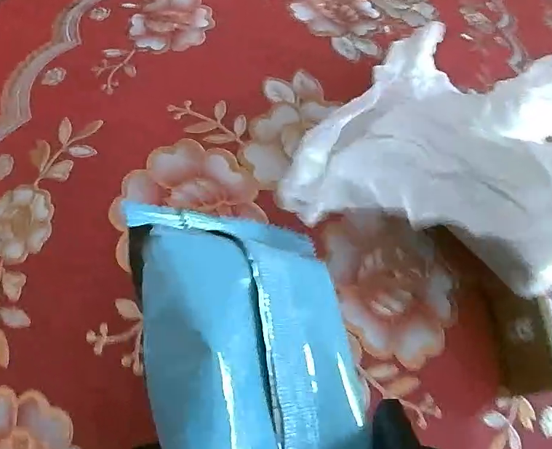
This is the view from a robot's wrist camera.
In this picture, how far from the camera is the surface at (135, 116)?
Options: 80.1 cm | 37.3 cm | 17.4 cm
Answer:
17.4 cm
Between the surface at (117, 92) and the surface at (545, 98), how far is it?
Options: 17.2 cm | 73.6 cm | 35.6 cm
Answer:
17.2 cm
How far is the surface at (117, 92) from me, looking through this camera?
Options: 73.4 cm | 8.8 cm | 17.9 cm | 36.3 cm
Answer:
17.9 cm
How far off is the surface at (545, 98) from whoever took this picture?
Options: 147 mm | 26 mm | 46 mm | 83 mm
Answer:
147 mm
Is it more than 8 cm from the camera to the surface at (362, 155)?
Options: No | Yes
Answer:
Yes
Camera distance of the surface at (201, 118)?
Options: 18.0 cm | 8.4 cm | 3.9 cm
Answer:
18.0 cm
